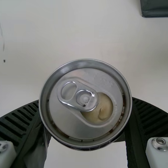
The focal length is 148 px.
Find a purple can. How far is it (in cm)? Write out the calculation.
Location: (59, 113)
Edge pixels: (65, 145), (106, 62)
Size in pixels = √((106 − 65)² + (145 − 62)²) = 93 px
Physical size ≈ 6.3 cm
Distance = focal length × physical size / size in pixels = 148 × 6.3 / 93 = 10.0 cm
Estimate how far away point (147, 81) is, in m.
0.375
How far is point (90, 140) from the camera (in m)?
0.095
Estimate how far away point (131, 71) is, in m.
0.376
